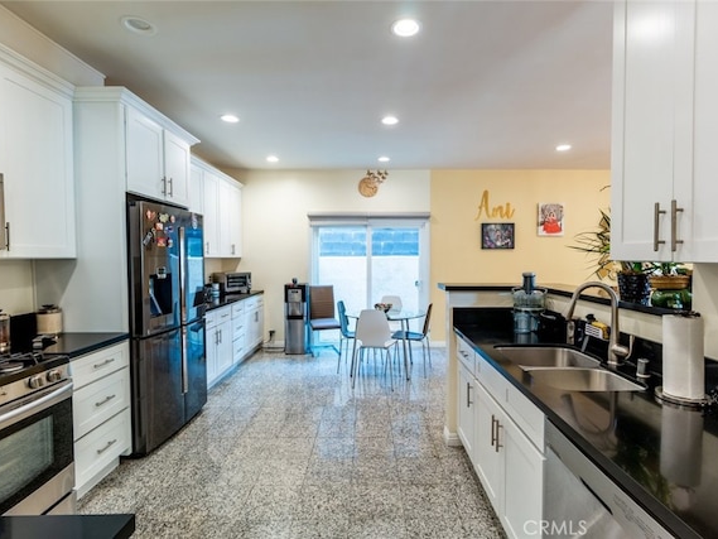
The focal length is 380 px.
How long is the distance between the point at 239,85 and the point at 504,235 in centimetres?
419

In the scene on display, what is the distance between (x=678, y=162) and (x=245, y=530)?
2376mm

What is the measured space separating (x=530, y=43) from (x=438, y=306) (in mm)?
3919

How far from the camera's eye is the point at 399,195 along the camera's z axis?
18.5 feet

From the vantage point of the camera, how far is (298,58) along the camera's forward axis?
8.17ft

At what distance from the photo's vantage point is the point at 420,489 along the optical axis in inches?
87.6

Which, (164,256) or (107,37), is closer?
(107,37)

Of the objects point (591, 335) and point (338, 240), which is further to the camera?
point (338, 240)

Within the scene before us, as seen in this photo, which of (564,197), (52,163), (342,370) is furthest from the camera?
(564,197)

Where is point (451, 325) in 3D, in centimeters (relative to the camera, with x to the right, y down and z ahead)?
(66, 40, 270)

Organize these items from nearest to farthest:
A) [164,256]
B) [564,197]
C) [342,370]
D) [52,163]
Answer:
[52,163] < [164,256] < [342,370] < [564,197]

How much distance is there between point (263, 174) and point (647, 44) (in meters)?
5.10

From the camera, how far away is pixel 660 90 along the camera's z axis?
115 cm

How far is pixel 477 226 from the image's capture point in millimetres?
5635

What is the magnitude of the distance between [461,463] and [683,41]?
2404 mm

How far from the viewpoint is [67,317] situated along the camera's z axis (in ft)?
8.30

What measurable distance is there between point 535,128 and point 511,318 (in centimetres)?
224

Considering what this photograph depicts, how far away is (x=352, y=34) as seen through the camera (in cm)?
222

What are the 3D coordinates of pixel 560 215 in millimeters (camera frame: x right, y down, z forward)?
(3029, -812, 5590)

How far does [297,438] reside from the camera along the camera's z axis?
2.89 metres

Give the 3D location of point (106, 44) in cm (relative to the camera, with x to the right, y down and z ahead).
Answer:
(-155, -138, 240)

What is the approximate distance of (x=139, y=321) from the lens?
2.54m

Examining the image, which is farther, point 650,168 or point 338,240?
point 338,240
